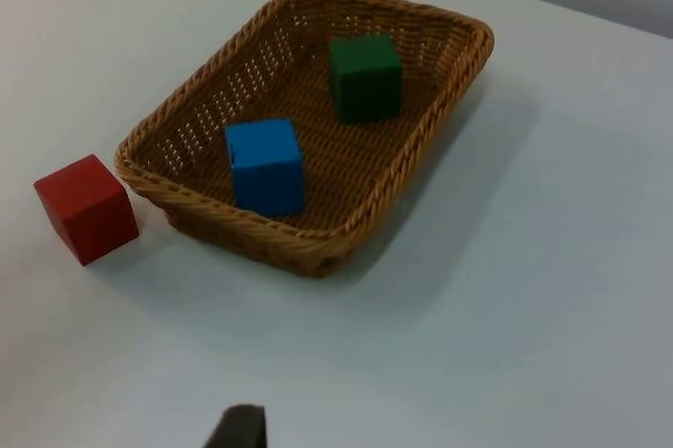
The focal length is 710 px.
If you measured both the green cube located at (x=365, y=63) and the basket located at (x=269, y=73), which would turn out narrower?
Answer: green cube
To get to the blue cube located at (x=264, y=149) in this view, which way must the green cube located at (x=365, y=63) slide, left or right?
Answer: left
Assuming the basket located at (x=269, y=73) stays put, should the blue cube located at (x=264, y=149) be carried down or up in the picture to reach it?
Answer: up
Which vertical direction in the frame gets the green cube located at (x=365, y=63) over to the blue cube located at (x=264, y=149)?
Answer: down
